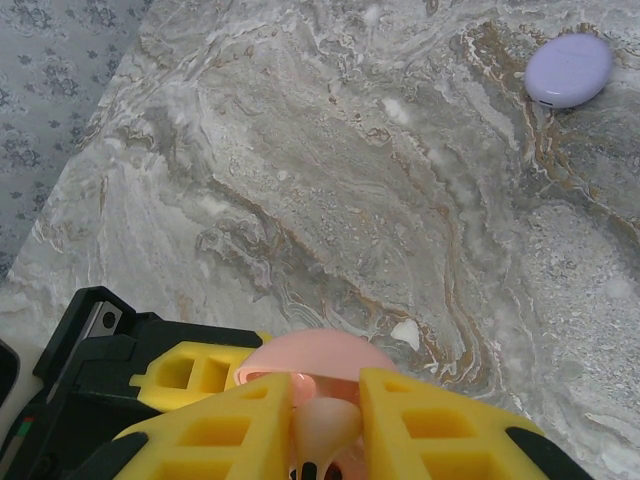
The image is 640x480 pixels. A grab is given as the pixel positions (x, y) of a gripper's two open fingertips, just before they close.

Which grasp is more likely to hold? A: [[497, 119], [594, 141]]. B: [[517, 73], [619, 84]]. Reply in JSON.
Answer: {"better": "B", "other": "misses"}

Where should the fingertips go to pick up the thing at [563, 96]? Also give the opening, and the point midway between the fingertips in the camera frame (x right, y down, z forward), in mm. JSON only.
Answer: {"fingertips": [[508, 82], [630, 75]], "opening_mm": 71, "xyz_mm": [166, -110, 264]}

